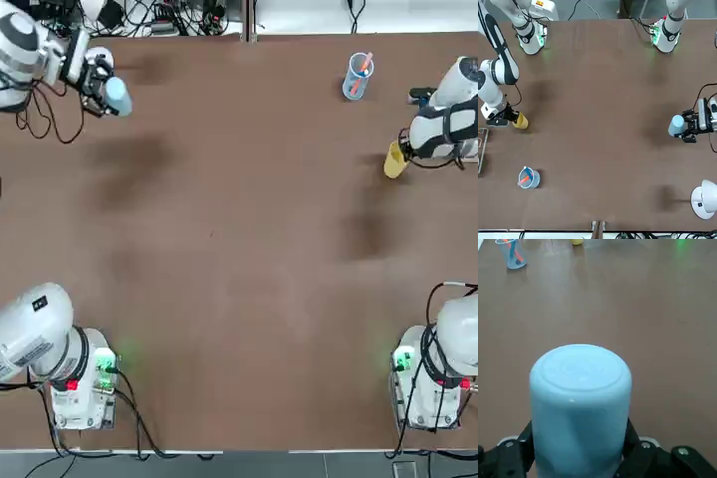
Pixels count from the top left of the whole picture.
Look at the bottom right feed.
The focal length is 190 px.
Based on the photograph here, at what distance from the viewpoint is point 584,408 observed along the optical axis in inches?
3.48

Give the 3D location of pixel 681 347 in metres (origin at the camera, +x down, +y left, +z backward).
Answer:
(-0.025, -0.189, -0.439)

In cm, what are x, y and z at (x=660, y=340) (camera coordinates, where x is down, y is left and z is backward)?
(-4.3, -14.7, -45.7)

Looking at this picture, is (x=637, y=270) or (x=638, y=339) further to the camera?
(x=637, y=270)

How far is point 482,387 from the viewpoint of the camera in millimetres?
417

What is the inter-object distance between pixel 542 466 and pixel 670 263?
2.436ft

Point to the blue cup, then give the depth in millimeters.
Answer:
[580,403], 88 millimeters

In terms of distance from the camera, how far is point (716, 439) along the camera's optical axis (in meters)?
0.312

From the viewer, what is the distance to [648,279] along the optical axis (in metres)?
0.625

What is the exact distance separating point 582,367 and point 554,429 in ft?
0.112

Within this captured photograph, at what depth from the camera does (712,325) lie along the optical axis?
47.1cm

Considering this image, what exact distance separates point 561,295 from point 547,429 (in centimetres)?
57.4

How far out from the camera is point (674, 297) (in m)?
0.556

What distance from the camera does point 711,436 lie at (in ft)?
1.035

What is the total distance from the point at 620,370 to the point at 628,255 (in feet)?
2.499

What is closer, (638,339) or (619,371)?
(619,371)

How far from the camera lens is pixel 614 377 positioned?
97 millimetres

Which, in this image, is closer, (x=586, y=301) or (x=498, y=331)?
(x=498, y=331)
